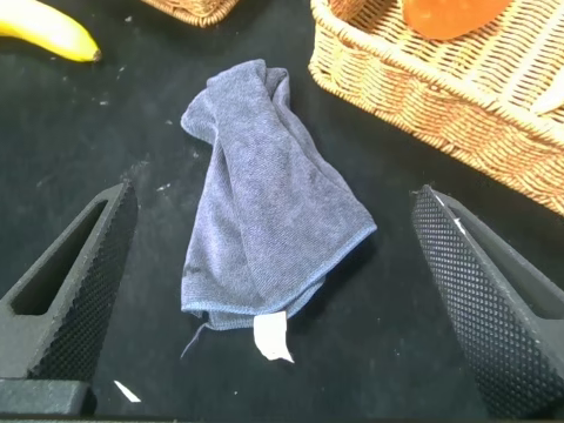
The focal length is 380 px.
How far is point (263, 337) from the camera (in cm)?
24.9
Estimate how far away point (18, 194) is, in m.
0.32
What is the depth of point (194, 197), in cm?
29.5
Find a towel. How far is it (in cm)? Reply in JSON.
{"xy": [267, 207], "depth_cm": 25.2}
